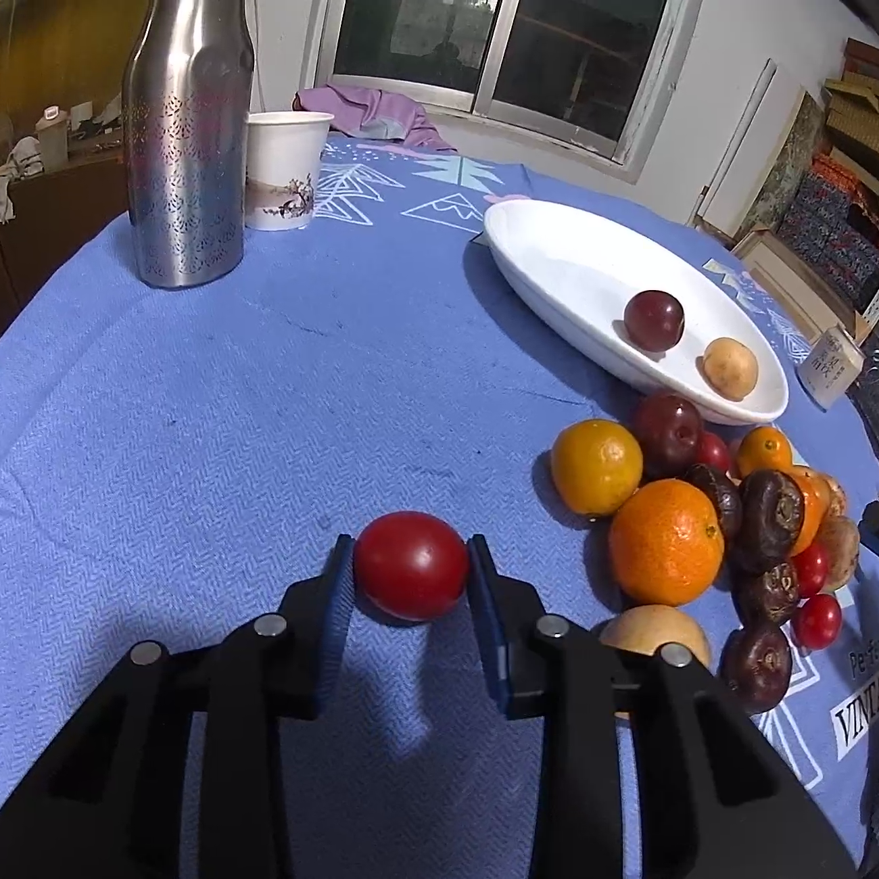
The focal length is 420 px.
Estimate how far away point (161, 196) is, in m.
0.15
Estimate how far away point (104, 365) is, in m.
0.15
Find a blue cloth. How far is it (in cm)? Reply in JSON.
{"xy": [147, 459], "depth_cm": 13.2}
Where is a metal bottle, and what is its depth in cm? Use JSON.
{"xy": [188, 153], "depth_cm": 14.4}
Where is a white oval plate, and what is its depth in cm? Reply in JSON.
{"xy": [575, 266], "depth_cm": 28.6}
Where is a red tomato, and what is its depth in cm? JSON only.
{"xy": [410, 562], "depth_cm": 10.1}
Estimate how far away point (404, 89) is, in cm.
100.3
